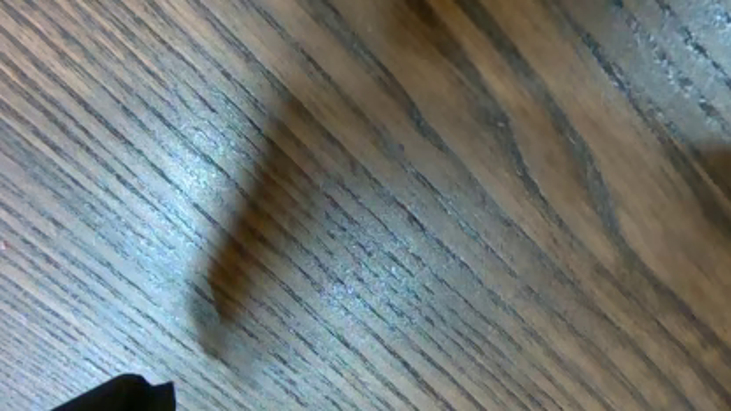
How far does the spot at (x=243, y=165) sit from the spot at (x=526, y=350)? I need it in metres. About 0.056 metres.
I'd like the distance from the camera to the spot at (x=285, y=125). I need it in metres. 0.086 metres from the camera.
Along the viewing direction, how far away is the spot at (x=368, y=169)? I need it in metres. The camera is 0.086 metres from the spot at (x=368, y=169).
What's the camera's distance to the spot at (x=243, y=165)? I need it in metres. About 0.091 metres from the camera.
What's the z-distance of the spot at (x=526, y=350) from the camera? I need it in metres. It's roughly 0.095 metres from the lens.
